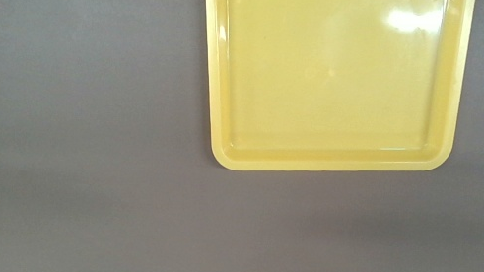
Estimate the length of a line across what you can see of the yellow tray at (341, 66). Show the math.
Real size ≈ 33.4 cm
Edges: (207, 65), (464, 65)
Size in the image = 464 - 207 = 257 px
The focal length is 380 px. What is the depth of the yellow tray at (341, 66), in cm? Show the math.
Distance from the camera = focal length · real size / size in the image = 380 · 33.4 / 257 = 49.4 cm
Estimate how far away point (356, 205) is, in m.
0.58
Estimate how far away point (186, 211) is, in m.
0.59
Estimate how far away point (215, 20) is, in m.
0.48
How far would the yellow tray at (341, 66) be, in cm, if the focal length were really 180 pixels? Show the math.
Distance from the camera = focal length · real size / size in the image = 180 · 33.4 / 257 = 23.4 cm
